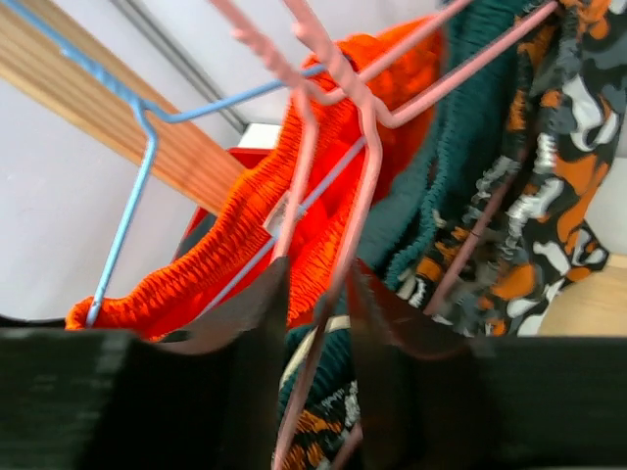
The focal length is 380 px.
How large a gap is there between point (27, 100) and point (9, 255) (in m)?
0.253

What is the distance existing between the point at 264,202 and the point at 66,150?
59.6cm

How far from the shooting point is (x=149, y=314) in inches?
8.41

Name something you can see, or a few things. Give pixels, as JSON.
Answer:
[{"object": "pink hanger", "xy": [362, 176]}]

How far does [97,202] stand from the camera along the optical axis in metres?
0.718

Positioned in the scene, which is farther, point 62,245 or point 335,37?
point 62,245

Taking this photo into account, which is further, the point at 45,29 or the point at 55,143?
the point at 55,143

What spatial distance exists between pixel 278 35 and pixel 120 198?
0.445 m

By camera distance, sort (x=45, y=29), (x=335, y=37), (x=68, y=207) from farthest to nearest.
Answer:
(x=68, y=207)
(x=335, y=37)
(x=45, y=29)

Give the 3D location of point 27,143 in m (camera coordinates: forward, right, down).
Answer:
(0.614, -0.471, -0.153)

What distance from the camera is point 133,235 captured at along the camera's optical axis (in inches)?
31.05

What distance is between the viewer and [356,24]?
1.543ft

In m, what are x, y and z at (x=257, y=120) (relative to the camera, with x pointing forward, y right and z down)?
(0.836, -0.133, -0.255)

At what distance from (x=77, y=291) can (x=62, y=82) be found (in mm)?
634

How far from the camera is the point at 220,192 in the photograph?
0.312 metres

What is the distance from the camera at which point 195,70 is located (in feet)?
2.401

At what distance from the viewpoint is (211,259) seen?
0.747 ft

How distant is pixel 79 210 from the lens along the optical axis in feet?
2.286
